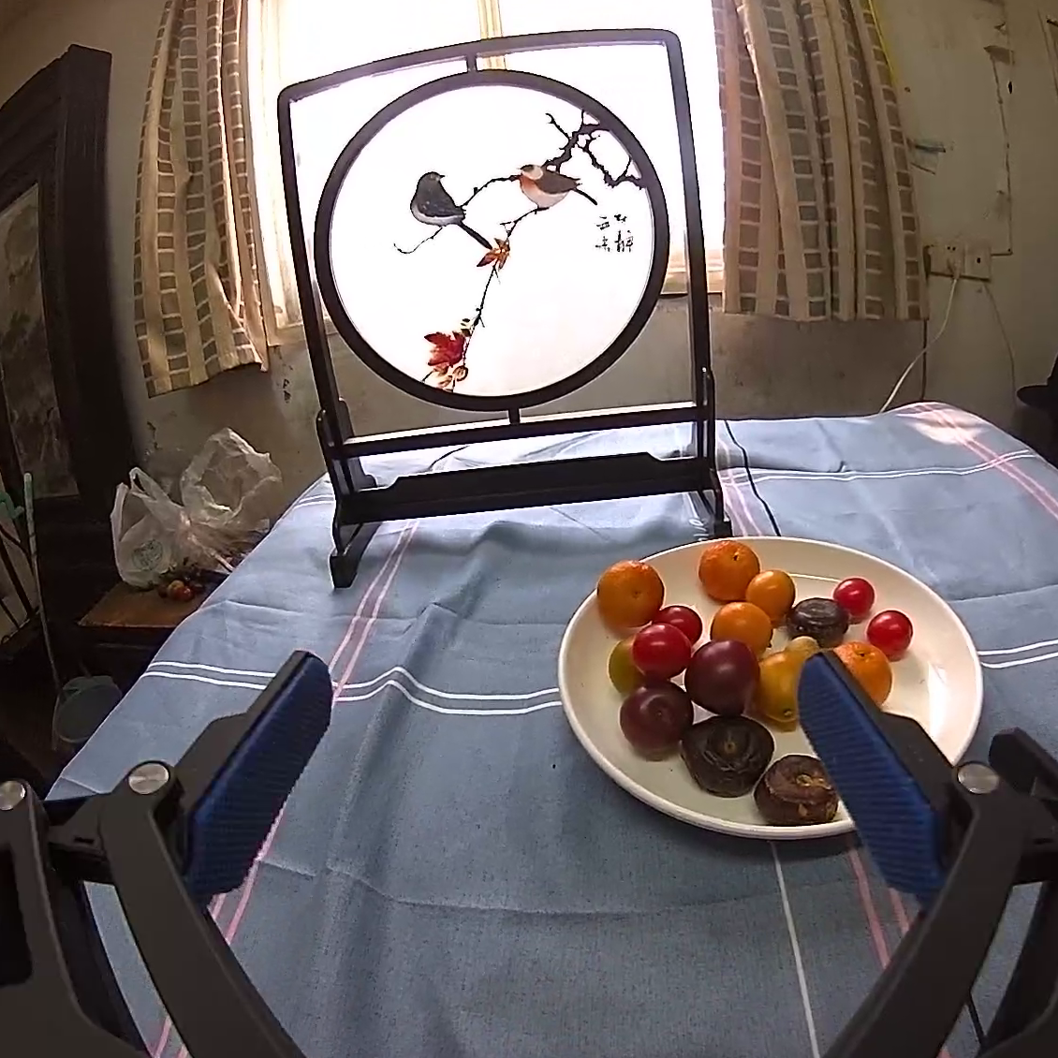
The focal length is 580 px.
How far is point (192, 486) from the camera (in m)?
0.97
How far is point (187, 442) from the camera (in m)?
1.30
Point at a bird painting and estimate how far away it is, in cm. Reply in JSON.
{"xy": [433, 205], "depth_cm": 42.2}
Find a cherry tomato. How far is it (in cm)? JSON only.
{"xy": [662, 649], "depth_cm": 30.0}
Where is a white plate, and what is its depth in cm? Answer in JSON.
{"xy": [937, 678], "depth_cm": 28.2}
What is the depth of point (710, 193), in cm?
102.3
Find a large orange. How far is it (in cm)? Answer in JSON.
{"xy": [724, 568], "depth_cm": 38.4}
